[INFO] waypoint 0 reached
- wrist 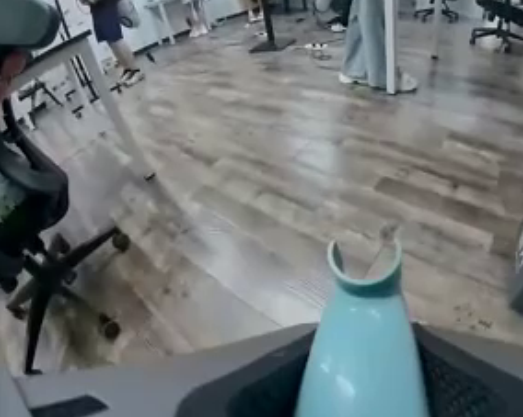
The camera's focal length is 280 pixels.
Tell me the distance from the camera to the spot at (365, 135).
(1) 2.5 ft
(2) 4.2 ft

2

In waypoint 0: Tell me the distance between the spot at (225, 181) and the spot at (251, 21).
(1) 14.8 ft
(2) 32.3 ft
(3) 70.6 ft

1

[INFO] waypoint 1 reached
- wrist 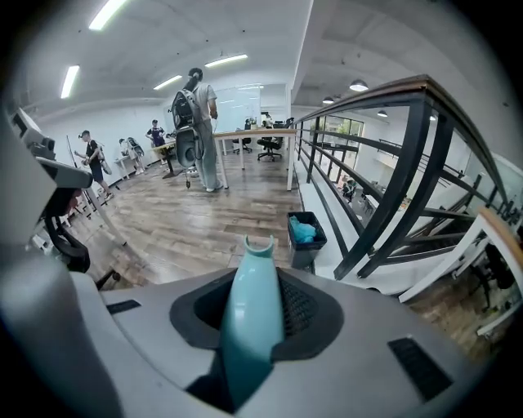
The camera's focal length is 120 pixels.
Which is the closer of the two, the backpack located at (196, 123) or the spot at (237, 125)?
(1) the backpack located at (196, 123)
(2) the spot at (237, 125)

1

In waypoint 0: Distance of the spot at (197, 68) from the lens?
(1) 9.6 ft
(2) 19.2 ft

1

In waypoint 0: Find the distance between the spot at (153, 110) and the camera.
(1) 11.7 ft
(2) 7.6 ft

2

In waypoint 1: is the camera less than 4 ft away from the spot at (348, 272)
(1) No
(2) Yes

2

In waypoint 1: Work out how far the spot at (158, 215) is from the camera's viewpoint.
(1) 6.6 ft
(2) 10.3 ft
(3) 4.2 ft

3

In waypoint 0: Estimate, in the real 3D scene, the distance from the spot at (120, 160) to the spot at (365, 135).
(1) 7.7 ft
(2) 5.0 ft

2

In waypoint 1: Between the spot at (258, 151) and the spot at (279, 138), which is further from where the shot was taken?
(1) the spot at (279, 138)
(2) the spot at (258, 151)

2

